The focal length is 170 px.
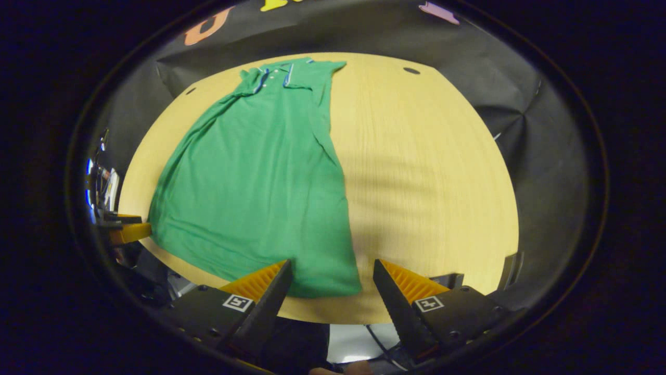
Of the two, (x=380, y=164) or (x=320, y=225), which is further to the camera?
(x=380, y=164)

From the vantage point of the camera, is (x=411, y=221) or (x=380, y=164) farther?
(x=380, y=164)

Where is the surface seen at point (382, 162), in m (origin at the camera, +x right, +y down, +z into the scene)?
(0.059, -0.041, 0.195)

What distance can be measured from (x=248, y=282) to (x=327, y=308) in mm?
95

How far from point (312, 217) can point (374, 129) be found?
159 mm

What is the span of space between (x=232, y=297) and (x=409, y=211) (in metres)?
0.185

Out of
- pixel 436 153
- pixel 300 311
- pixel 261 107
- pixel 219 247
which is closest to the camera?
pixel 300 311

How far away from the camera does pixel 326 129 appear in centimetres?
21.3

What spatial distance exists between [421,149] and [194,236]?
13.38 inches

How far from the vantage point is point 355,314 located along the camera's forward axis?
0.437ft

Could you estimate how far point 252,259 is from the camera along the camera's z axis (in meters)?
0.155

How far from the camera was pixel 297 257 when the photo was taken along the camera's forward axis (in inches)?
6.17

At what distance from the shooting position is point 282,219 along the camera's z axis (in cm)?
17.2

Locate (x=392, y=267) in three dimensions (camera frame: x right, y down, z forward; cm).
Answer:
(5.0, 7.3, 12.4)

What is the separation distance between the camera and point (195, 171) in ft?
0.628

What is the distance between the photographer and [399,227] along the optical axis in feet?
0.545

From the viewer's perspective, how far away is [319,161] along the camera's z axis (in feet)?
0.642

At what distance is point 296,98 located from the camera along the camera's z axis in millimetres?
247

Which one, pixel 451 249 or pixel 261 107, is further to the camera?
pixel 261 107

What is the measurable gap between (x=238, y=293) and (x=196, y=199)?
175 mm

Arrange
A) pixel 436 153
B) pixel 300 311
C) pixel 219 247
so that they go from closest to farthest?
pixel 300 311, pixel 219 247, pixel 436 153

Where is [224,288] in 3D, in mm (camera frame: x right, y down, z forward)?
(-75, 75, 77)

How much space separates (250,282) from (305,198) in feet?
0.367
